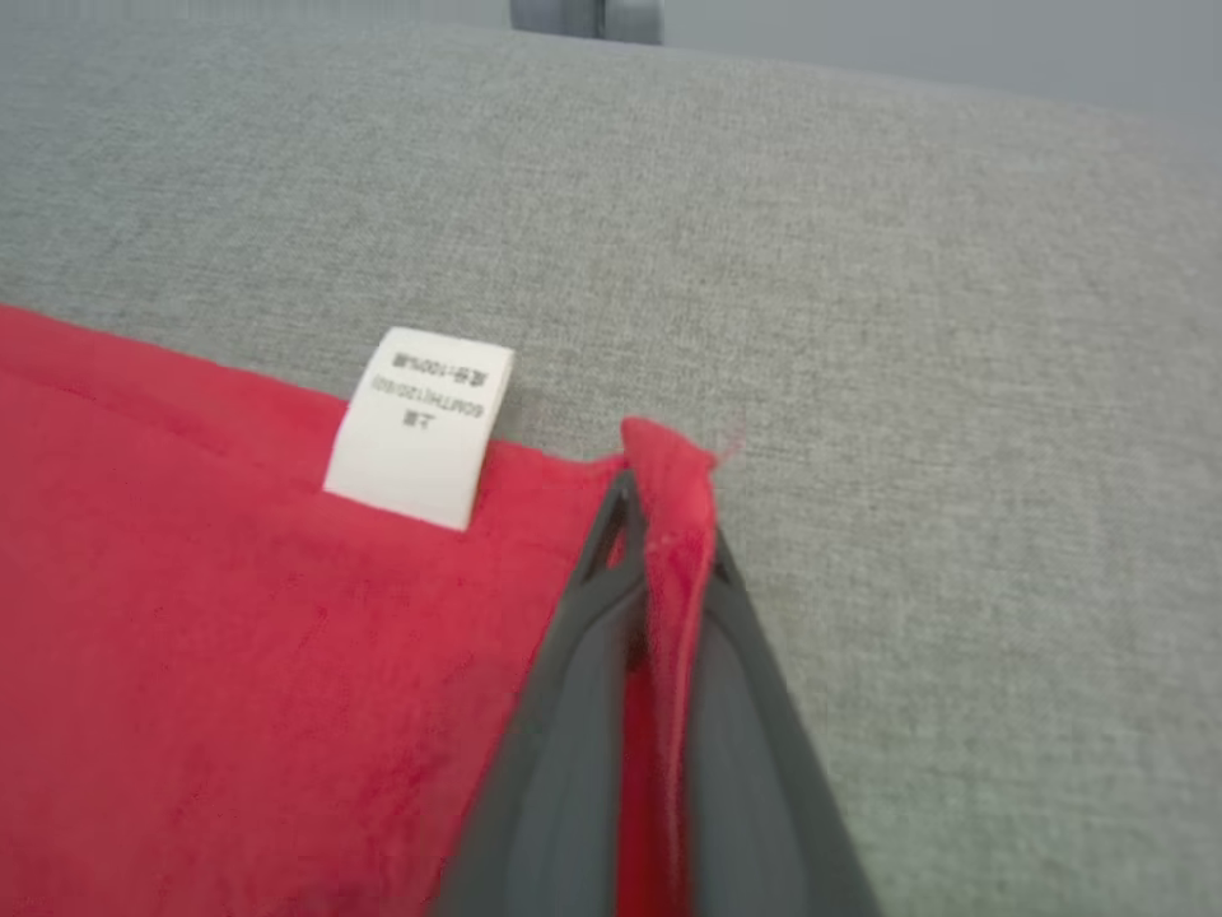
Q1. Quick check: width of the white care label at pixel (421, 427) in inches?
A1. 1 inch.

